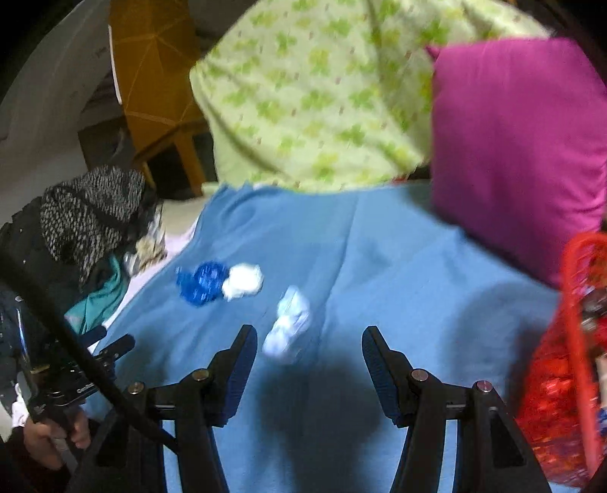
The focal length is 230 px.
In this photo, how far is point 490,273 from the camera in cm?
26.0

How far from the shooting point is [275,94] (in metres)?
0.78

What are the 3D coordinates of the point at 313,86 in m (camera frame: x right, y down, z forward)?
(0.024, -0.736, 0.741)

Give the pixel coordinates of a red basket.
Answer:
(572, 341)

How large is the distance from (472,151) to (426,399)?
1.125 ft

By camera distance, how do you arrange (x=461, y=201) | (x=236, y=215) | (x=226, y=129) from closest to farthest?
(x=461, y=201), (x=236, y=215), (x=226, y=129)

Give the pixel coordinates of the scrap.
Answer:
[288, 322]

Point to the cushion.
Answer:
(520, 151)

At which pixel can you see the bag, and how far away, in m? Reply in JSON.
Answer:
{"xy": [200, 283], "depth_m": 0.369}

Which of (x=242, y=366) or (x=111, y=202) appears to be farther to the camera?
(x=111, y=202)

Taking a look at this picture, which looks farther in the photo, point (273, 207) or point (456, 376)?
point (273, 207)

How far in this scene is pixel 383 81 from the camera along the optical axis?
2.054ft

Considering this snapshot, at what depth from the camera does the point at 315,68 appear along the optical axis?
2.280ft

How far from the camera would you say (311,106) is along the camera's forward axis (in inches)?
30.87

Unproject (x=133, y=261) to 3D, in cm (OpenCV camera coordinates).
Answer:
(-60.4, -2.0, 65.0)

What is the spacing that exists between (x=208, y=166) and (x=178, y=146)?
18.8 centimetres

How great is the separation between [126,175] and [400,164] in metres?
1.17

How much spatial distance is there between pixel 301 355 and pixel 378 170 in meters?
0.70

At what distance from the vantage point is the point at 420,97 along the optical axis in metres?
0.50

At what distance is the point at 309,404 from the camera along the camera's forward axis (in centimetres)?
19.9

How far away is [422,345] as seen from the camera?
21.8 cm
